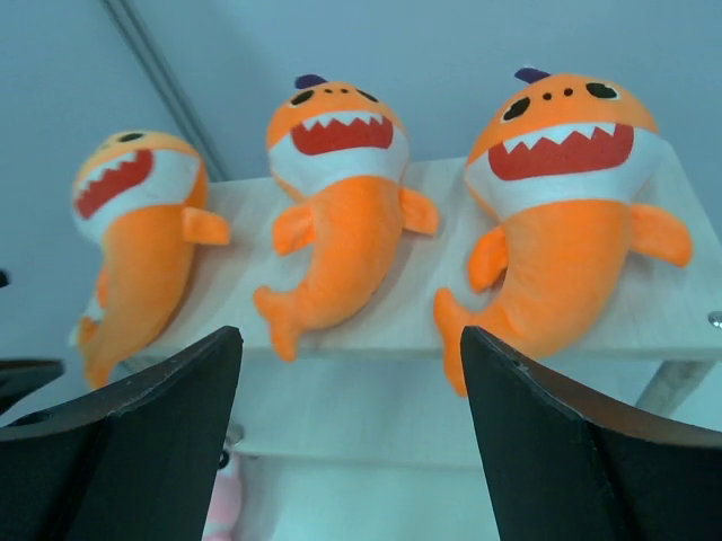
From this vantage point, how far off is the spot at pixel (357, 389)? (Unit: cm)
59.9
From this vantage point, how far off is the spot at pixel (622, 156)? (Unit: cm)
26.0
From this vantage point, how far off is the spot at pixel (529, 129)? (Unit: cm)
27.9
From this vantage point, how far off is the spot at pixel (617, 419)? (Unit: cm)
7.4
